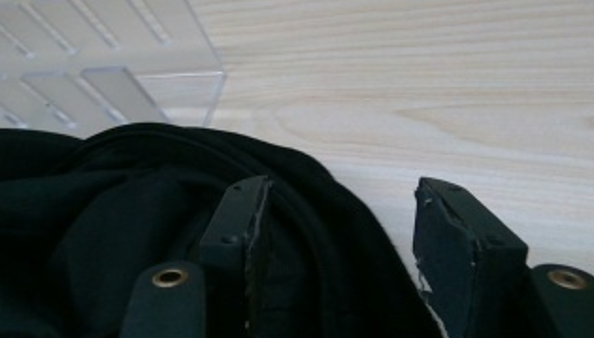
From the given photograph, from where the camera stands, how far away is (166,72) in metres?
0.29

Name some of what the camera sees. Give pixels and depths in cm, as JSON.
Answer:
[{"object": "black cap", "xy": [97, 240], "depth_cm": 16.5}]

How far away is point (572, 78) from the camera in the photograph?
205 millimetres

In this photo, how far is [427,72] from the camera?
232 mm

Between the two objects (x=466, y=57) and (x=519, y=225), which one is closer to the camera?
(x=519, y=225)

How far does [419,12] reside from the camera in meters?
0.26

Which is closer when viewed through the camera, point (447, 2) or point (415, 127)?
point (415, 127)

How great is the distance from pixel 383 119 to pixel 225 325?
169 millimetres

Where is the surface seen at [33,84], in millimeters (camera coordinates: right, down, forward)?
(-137, -44, 216)

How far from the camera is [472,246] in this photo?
2.76 inches

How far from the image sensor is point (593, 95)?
19.6 cm

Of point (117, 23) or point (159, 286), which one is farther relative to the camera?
point (117, 23)

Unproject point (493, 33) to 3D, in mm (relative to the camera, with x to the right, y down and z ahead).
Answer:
(113, -78, 235)

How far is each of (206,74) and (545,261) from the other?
0.22m

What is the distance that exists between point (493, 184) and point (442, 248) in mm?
118

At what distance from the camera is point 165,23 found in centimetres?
24.6

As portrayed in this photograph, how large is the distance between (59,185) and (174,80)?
12.5 centimetres

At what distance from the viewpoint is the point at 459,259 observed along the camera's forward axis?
0.07 meters
